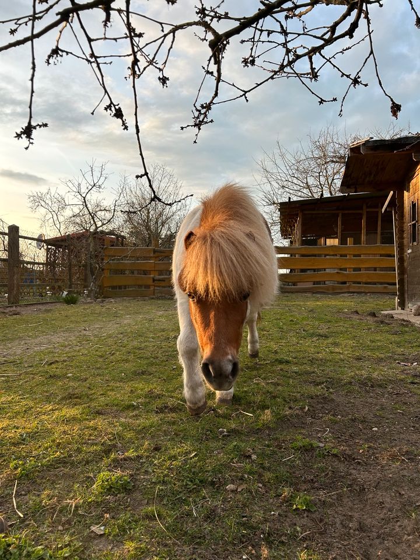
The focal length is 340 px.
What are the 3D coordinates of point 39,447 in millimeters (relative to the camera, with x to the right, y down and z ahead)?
(-1081, 1059, 2172)

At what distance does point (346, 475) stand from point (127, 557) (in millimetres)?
1252

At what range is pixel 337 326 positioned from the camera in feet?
20.7

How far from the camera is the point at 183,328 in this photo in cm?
280

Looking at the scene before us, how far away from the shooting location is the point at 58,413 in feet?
8.71

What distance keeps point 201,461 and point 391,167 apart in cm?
784

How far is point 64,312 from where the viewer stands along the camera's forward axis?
852cm

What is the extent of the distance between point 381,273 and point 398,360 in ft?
30.6

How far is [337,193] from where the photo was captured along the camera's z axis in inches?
879

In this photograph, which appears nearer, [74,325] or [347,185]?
[74,325]

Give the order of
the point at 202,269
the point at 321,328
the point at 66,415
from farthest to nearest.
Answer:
the point at 321,328
the point at 66,415
the point at 202,269

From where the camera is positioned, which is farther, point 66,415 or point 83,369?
point 83,369

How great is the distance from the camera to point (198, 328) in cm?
229

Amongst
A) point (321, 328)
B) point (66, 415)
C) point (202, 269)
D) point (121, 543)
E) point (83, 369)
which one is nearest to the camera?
point (121, 543)

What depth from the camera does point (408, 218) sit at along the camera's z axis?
795cm

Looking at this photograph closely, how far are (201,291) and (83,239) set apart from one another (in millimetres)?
12500

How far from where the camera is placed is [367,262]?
501 inches

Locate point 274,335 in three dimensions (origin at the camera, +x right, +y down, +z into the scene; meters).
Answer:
(1.06, 0.91, 5.64)

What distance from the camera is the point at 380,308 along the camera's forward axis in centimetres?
892

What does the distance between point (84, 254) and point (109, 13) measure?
486 inches

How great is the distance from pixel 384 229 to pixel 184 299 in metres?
18.7

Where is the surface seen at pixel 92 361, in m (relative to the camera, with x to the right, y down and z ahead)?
(-1.45, 1.00, 4.22)

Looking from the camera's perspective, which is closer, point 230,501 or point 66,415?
point 230,501
